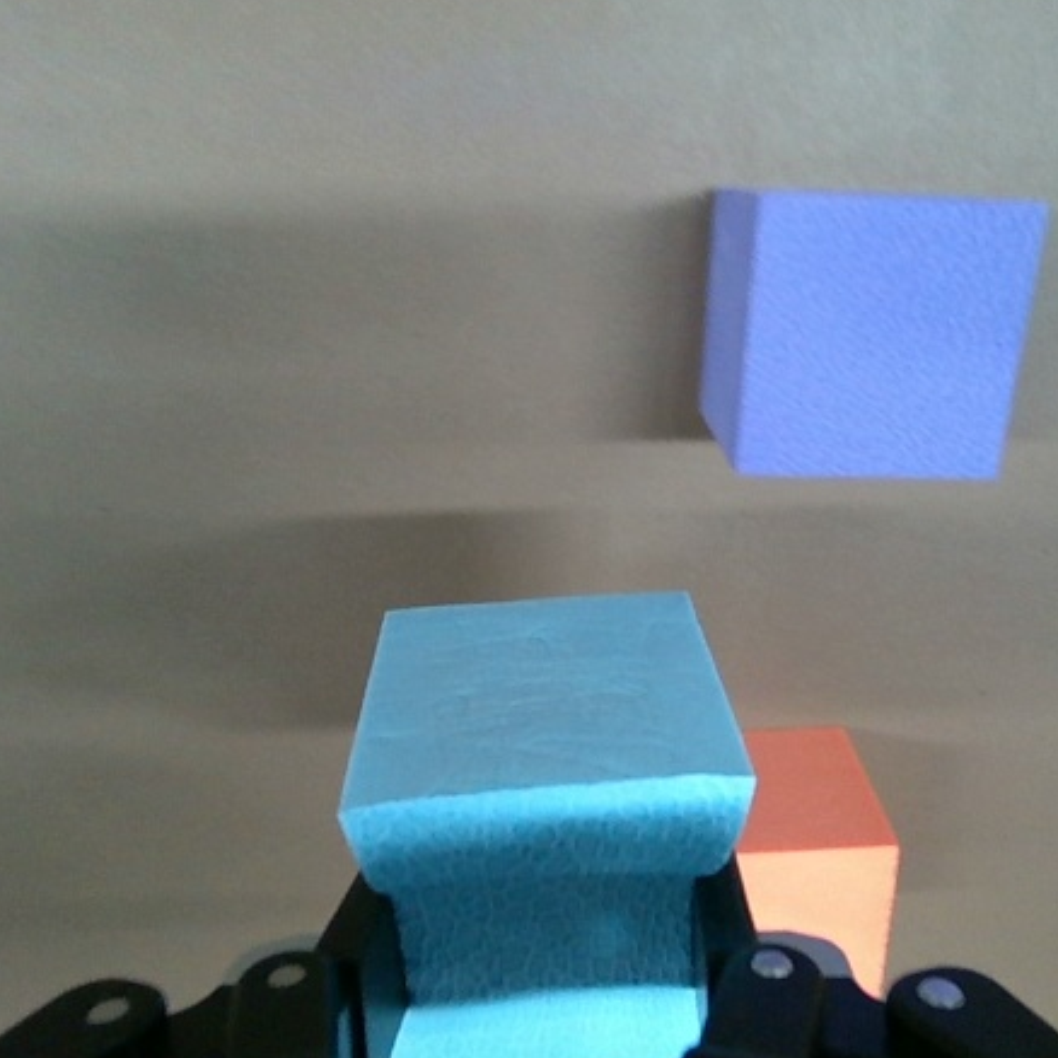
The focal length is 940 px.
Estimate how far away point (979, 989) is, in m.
0.11
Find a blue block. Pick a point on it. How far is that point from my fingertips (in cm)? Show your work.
Where the fingertips would meet: at (553, 887), depth ≈ 16.4 cm
Blue block: at (863, 312), depth ≈ 19.7 cm
Ahead = object depth - fingertip depth = 19.7 - 16.4 = 3.3 cm
Right of the fingertips ≈ 6.3 cm
Down from the fingertips ≈ -10.9 cm
Distance = √(ahead² + right² + down²) = √(3.3² + 6.3² + (-10.9)²) = 13.0 cm
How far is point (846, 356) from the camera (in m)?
0.20
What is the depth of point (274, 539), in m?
0.28
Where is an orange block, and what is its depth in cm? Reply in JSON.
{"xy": [815, 846], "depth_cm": 26.6}
